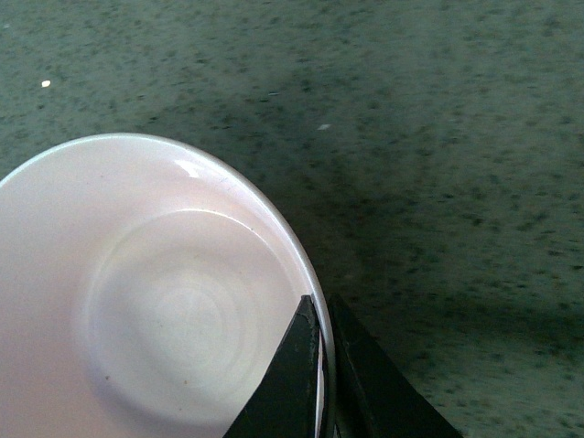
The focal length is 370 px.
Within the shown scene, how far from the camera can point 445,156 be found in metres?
0.120

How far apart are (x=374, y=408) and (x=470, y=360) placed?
0.203 ft

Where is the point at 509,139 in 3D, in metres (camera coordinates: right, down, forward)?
(0.069, -0.025, 0.115)

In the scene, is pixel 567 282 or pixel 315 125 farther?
pixel 315 125

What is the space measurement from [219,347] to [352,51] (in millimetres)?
119

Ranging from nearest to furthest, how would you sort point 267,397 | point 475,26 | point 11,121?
point 267,397
point 475,26
point 11,121

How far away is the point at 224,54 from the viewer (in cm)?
15.5

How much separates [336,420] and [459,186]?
0.080 m

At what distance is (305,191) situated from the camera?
13.2 cm

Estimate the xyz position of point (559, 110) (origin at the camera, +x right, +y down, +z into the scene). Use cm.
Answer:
(8.3, -3.4, 11.3)

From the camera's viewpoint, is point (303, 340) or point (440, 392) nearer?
point (303, 340)

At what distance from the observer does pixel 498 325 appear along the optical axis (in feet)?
0.352

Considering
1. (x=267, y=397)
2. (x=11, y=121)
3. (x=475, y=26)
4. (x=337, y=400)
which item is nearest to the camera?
(x=267, y=397)

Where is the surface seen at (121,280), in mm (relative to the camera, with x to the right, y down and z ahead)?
(-66, 24, 140)

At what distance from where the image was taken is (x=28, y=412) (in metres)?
0.124

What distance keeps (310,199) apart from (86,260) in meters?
0.089

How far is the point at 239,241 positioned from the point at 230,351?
0.038 meters

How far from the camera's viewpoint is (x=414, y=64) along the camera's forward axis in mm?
129

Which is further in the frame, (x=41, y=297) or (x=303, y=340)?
(x=41, y=297)

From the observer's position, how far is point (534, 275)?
0.107m

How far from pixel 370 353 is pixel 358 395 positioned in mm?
10

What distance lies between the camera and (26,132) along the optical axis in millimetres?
182

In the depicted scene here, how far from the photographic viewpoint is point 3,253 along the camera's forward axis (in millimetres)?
121
